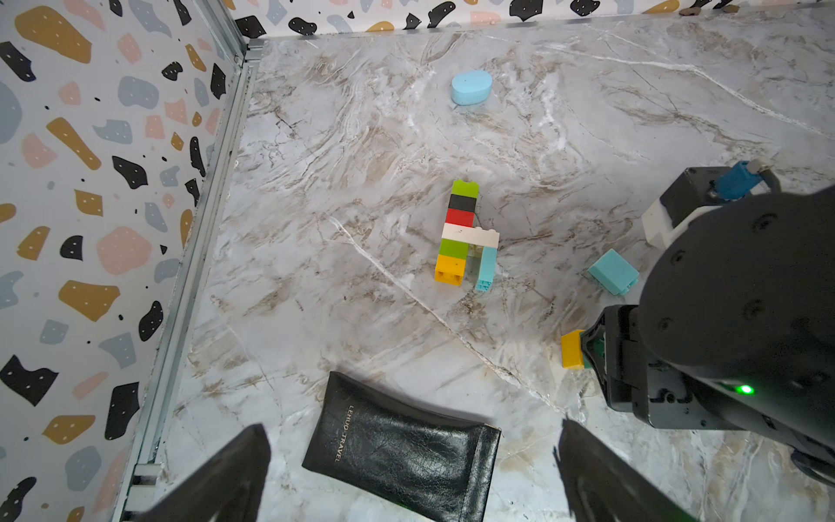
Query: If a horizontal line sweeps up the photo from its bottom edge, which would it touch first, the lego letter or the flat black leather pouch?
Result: the flat black leather pouch
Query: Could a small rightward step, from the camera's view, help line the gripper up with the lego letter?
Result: yes
